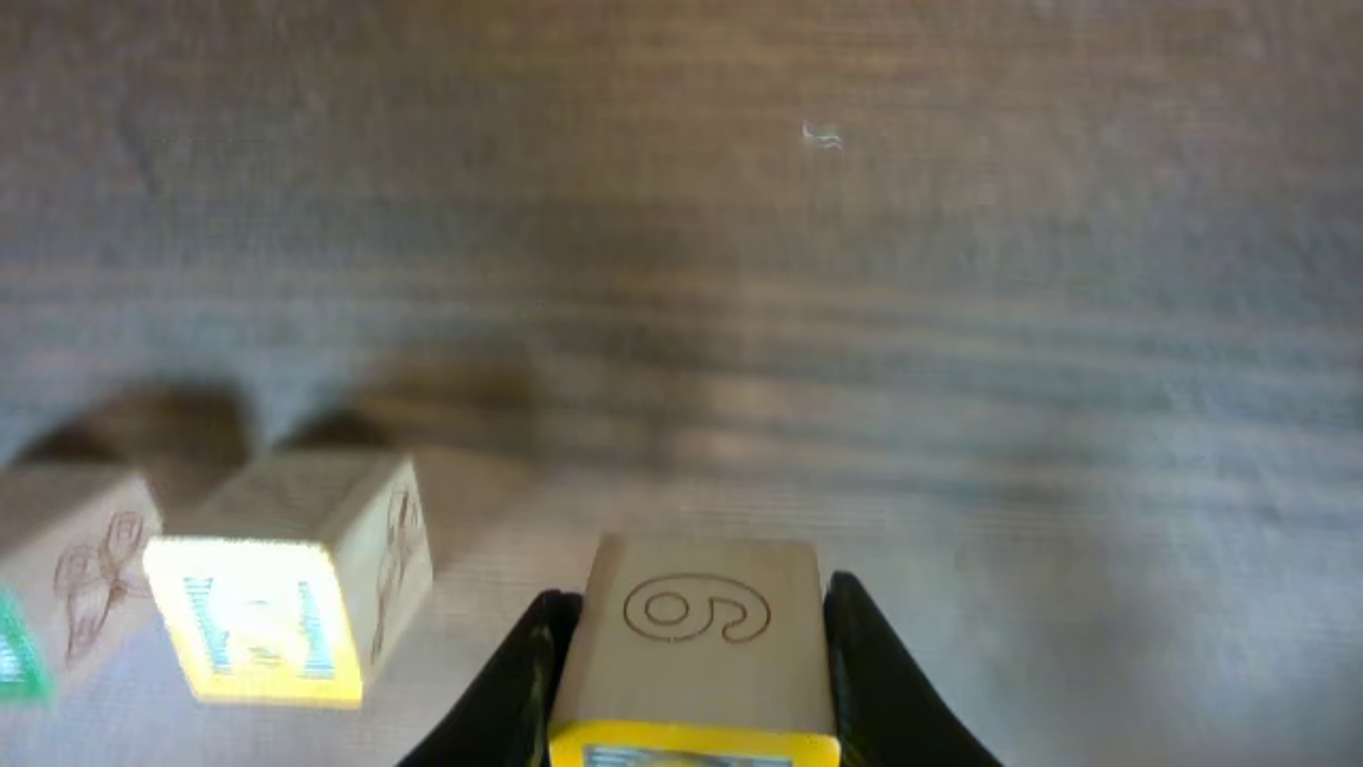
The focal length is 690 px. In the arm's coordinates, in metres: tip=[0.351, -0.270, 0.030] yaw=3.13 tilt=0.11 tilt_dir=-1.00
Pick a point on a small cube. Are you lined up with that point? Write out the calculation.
Small cube: pixel (77, 508)
Going straight down, the gripper lands at: (690, 496)
Gap right in the picture ≈ -0.109 m
Gap up in the picture ≈ 0.000 m
Picture right, in the arm's axes = (cos(yaw), sin(yaw)) = (cos(3.13), sin(3.13)) = (-1.000, 0.012)
Picture up, in the arm's axes = (-sin(yaw), cos(yaw)) = (-0.012, -1.000)
Move = gap right · picture right + gap up · picture up = -0.109 · (-1.000, 0.012) + 0.000 · (-0.012, -1.000) = (0.109, -0.001) m
New position = tip + move = (0.351, -0.270) + (0.109, -0.001) = (0.460, -0.271) m
Length of the move = √(0.109² + (-0.001)²) = 0.109 m
Lined up (within 0.02 m)? 0.109 ≥ 0.02, so no
